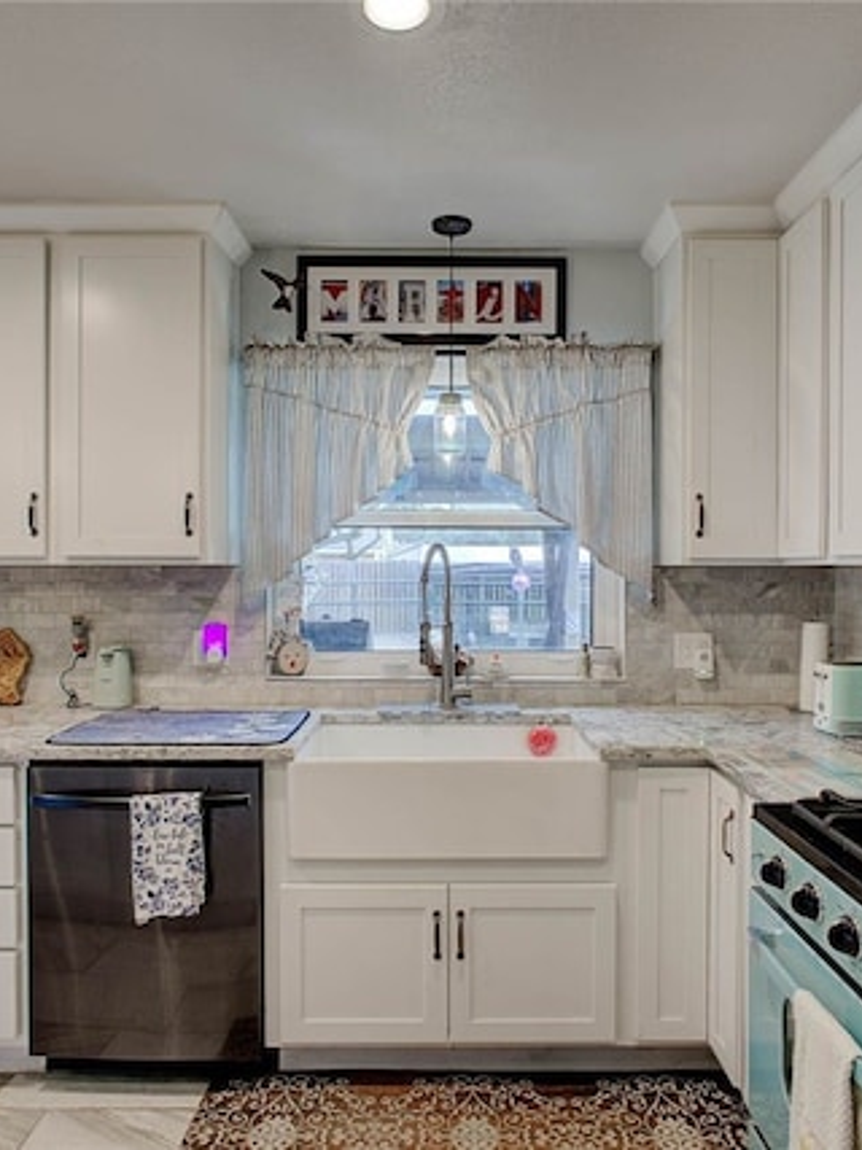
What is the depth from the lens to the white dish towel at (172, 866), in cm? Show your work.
Edge pixels: (166, 792), (169, 919)
Physical span across the view ≈ 32.4 cm
Span in the image = √((169 - 166)² + (919 - 792)²) = 127 px
Focal length ≈ 840 px
Distance = focal length × physical span / span in the image = 840 × 32.4 / 127 = 214.3 cm
